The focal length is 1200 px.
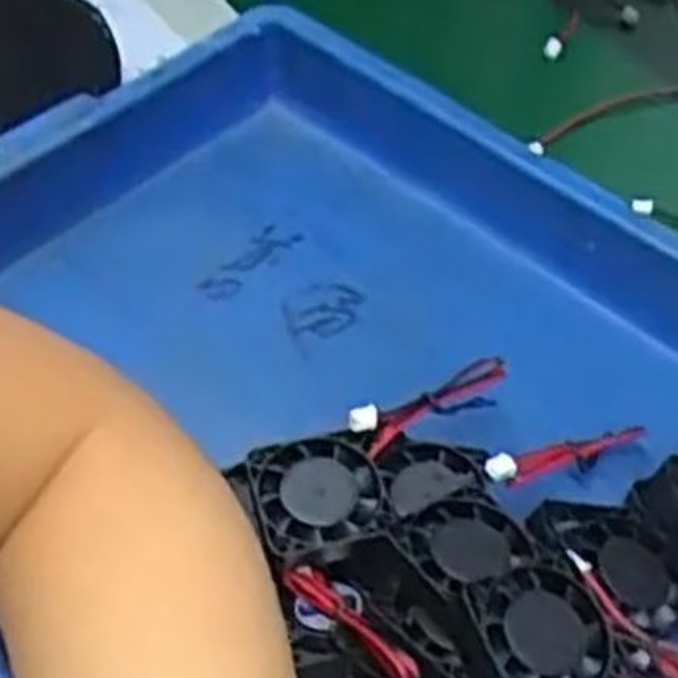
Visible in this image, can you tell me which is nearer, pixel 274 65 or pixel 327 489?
pixel 327 489

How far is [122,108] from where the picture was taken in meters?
0.491

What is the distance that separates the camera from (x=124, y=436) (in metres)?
0.328

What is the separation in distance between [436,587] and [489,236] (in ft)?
0.646

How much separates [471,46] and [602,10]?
9.2 centimetres

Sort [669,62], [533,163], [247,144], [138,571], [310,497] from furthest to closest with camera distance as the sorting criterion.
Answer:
[669,62] > [247,144] > [533,163] > [310,497] > [138,571]

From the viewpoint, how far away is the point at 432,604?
1.148 feet

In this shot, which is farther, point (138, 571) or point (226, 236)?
point (226, 236)

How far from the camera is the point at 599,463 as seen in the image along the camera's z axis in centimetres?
42.4

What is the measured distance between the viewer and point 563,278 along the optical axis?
48.8cm

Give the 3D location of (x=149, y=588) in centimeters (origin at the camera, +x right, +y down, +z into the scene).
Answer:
(-4.7, 6.2, 29.6)

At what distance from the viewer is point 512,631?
0.337 m

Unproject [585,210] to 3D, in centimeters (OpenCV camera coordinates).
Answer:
(9.3, -4.8, 45.9)

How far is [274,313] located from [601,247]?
0.423ft

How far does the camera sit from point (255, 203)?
19.65 inches

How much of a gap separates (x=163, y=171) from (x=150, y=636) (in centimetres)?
25.8

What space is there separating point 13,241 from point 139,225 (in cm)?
5.1

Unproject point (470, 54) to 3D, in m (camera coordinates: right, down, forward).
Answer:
(0.083, -0.180, 0.766)

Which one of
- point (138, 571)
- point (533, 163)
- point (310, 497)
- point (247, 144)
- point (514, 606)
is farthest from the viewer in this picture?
point (247, 144)

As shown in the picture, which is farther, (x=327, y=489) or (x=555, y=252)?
(x=555, y=252)

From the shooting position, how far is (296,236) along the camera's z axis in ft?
1.612

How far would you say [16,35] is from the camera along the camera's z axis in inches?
19.63
